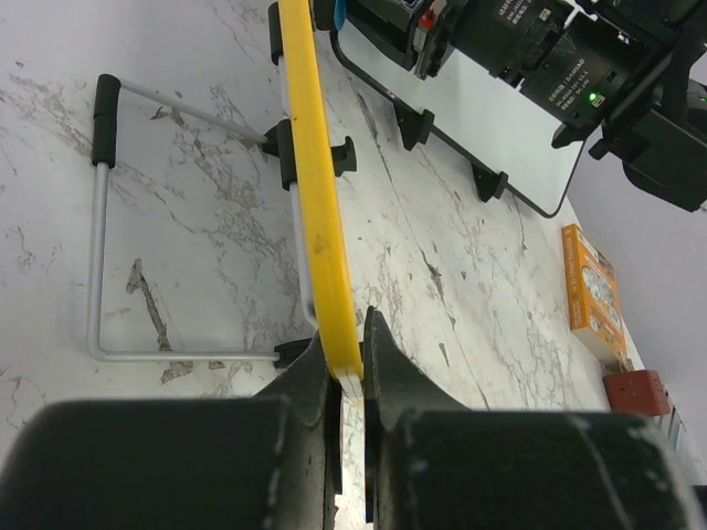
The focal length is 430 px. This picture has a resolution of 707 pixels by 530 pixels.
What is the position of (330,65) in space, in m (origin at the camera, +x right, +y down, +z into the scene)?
(-0.027, -0.186, 0.399)

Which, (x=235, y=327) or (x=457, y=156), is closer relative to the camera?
(x=235, y=327)

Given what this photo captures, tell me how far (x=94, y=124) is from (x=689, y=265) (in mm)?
864

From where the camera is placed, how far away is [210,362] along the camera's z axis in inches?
8.86

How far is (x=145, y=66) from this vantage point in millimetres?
260

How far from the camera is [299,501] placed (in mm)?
49

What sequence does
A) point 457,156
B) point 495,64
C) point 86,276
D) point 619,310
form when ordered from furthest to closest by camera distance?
1. point 619,310
2. point 457,156
3. point 495,64
4. point 86,276

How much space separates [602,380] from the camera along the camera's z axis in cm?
59.0

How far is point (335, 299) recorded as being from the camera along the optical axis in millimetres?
67

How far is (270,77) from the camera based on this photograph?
1.099 feet

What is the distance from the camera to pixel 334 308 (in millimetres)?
67

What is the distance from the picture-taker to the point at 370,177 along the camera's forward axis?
1.249 feet

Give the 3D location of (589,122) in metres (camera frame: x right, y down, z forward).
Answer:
(0.149, -0.094, 0.279)

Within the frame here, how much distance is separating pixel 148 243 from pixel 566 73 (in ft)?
0.869

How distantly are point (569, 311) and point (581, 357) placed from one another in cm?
6.2

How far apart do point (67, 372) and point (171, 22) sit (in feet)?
0.766

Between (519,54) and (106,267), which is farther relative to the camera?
(519,54)

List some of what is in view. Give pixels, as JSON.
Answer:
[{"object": "wire stand", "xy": [99, 220]}]
